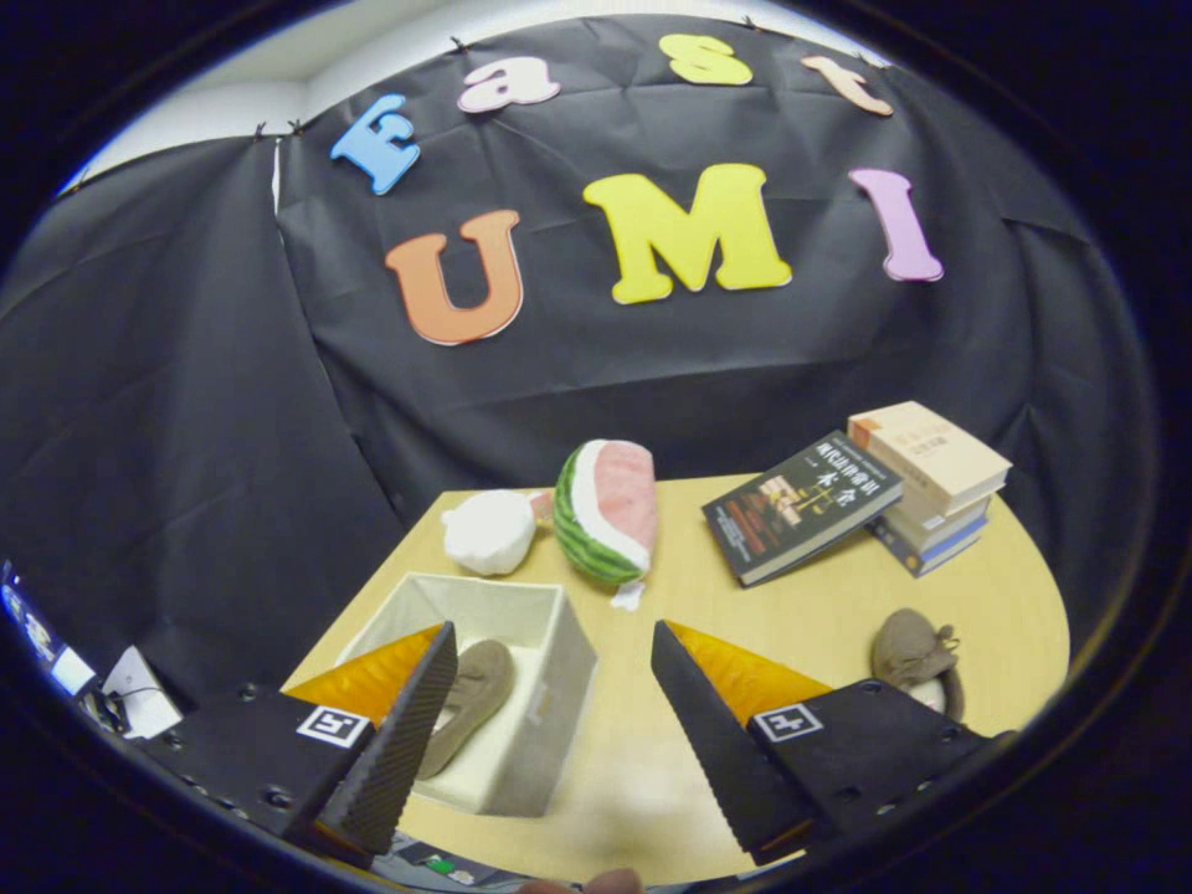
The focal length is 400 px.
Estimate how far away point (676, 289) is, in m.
0.674
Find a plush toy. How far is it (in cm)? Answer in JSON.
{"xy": [606, 504], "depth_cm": 52.6}
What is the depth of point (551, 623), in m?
0.311
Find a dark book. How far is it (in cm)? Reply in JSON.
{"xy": [816, 498], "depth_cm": 47.0}
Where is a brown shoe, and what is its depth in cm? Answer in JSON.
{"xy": [484, 678], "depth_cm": 38.5}
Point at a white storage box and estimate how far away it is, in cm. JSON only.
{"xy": [419, 606], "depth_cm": 42.9}
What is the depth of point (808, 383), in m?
0.683
